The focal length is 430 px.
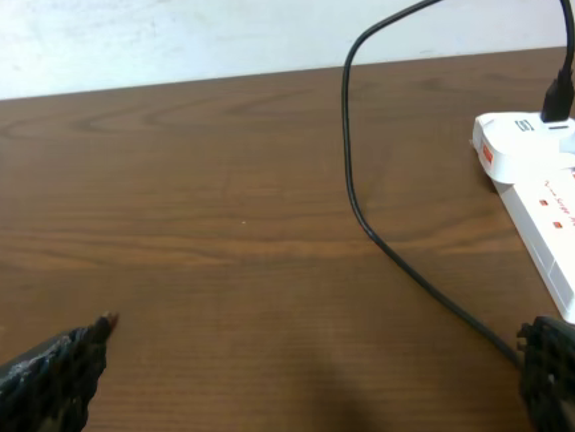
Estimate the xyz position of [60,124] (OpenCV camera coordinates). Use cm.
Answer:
(-28.9, -11.7, 55.2)

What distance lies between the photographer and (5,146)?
20.58 inches

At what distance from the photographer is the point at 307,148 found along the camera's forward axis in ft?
1.374

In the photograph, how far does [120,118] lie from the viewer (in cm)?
53.6

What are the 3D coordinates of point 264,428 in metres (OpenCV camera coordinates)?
(-0.011, 0.107, 0.219)

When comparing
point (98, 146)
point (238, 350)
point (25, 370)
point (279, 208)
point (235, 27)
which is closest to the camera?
point (25, 370)

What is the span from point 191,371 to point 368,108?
0.328 meters

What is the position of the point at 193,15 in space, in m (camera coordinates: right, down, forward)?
(-0.118, -0.253, 0.539)

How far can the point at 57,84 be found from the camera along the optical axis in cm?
61.0

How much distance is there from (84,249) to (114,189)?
0.269 ft

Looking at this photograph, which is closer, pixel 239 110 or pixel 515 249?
pixel 515 249

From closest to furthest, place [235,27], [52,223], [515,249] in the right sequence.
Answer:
[515,249] < [52,223] < [235,27]

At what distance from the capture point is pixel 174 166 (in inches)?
16.89

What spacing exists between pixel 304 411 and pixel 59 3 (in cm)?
56.7

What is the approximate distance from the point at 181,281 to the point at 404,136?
0.246 m

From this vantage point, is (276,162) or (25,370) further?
(276,162)

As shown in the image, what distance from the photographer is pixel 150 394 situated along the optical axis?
0.799 feet

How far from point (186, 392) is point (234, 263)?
97mm

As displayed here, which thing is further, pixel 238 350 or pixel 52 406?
pixel 238 350

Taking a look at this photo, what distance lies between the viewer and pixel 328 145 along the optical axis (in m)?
0.417

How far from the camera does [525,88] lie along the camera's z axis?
446 mm

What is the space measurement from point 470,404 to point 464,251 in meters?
0.106

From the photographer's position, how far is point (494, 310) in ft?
0.819
